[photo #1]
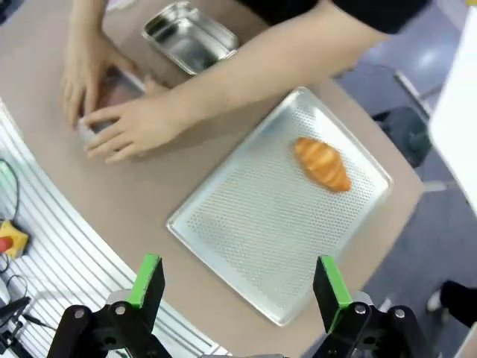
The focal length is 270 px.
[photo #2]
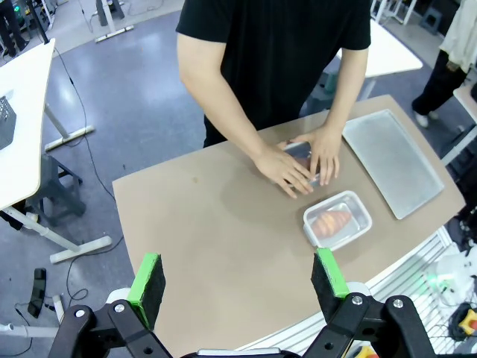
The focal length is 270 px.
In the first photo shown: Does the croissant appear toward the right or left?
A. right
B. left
A
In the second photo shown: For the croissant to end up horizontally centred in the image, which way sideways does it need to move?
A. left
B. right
A
